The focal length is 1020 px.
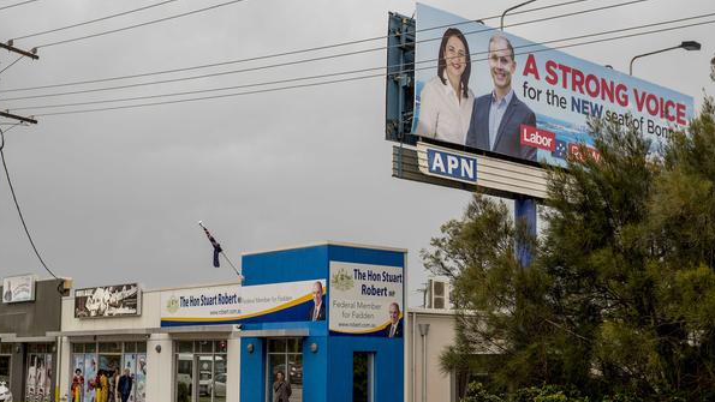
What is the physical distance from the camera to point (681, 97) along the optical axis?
38878 mm

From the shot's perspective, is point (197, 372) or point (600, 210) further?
point (197, 372)

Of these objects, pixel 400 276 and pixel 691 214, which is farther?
pixel 400 276

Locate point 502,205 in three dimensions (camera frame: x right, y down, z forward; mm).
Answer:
(3216, 106, 22635)

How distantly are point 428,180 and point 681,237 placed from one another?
1046 centimetres

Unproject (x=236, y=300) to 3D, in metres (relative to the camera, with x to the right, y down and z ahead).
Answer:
(-3.69, 3.03, 31.12)

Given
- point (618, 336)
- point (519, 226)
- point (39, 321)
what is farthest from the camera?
point (39, 321)

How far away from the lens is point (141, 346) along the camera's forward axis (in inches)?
1422

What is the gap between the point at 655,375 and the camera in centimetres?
1989

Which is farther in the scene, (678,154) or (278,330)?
(278,330)

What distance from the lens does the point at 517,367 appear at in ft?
69.6

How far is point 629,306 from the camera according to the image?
20166mm

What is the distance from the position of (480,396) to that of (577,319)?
9.10 ft

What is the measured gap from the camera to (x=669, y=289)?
18.6 meters

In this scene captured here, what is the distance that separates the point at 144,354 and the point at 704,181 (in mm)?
22750

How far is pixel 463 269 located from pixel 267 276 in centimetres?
939

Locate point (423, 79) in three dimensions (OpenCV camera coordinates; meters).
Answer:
(1.85, -3.39, 28.60)

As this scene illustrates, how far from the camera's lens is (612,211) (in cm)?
2102

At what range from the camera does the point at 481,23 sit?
1217 inches

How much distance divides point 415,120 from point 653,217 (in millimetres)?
9943

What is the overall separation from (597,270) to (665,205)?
86.8 inches

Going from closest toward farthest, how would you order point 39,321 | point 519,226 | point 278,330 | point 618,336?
point 618,336 → point 519,226 → point 278,330 → point 39,321

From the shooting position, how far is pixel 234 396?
31.0 meters
